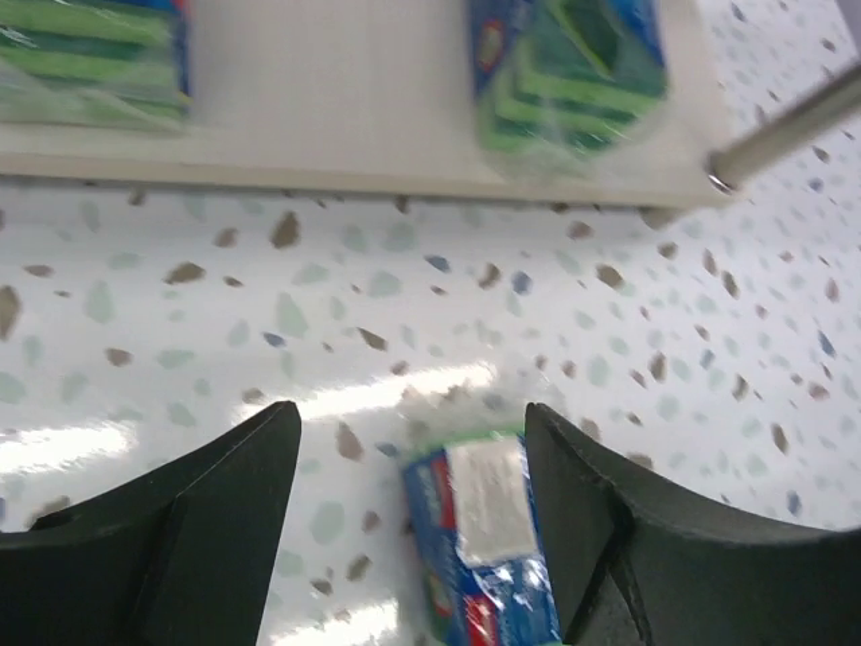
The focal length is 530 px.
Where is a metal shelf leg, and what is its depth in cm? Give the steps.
Pixel: (794, 128)
Endpoints: (781, 114), (801, 144)
Span in the image = sqrt((801 - 781)^2 + (144 - 114)^2) = 36 px
Real span: about 2.0 cm
Distance = focal length * real span / span in the image = 530 * 2.0 / 36 = 29.4 cm
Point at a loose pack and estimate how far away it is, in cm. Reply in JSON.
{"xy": [484, 540], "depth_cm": 22.2}
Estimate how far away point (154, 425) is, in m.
0.250
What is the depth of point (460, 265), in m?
0.328
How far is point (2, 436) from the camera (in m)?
0.230
